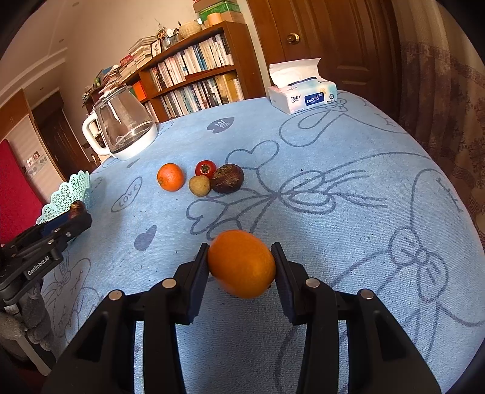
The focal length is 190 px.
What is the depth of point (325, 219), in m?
0.156
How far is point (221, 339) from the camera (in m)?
0.106
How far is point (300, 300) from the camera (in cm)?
6.9
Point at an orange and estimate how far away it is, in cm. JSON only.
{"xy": [241, 263], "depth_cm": 9.5}
